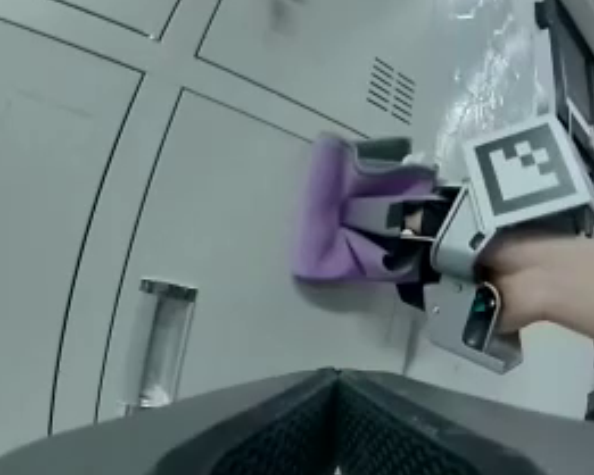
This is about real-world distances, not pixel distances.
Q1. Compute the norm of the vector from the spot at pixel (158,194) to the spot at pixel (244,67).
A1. Approx. 5.2 inches

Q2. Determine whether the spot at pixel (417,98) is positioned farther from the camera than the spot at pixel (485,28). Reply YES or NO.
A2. NO

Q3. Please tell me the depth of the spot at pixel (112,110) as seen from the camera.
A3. Approx. 8.9 inches

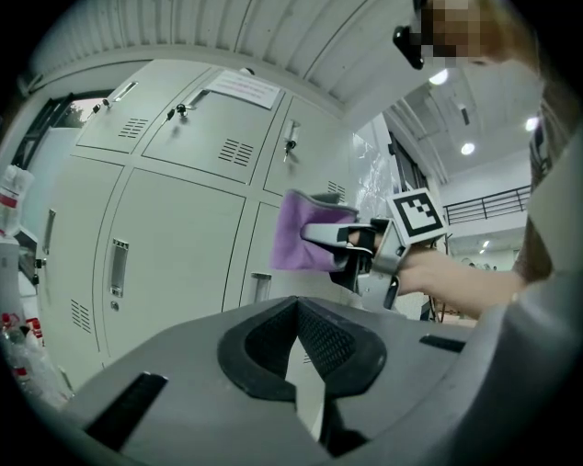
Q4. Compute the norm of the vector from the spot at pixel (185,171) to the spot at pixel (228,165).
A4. Approx. 3.6 inches

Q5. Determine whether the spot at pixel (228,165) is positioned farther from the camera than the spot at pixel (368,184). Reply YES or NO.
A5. NO

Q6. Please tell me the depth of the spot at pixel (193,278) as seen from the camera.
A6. Approx. 8.5 inches

